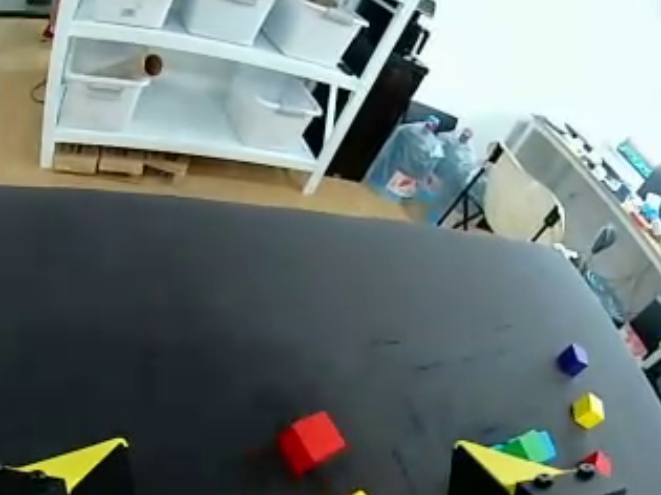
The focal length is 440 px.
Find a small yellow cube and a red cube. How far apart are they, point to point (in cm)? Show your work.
Small yellow cube: at (588, 412), depth: about 44.1 cm
Red cube: at (313, 439), depth: about 28.1 cm
Offset across the image: about 36.0 cm
Depth offset = 44.1 - 28.1 = 16.0 cm
Total distance = sqrt(offset across the image^2 + depth offset^2) = sqrt(36.0^2 + 16.0^2) = 39.4 cm
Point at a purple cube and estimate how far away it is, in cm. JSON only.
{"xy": [573, 361], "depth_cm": 50.4}
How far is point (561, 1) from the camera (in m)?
1.909
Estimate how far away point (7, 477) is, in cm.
7.0
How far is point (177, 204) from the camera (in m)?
0.423
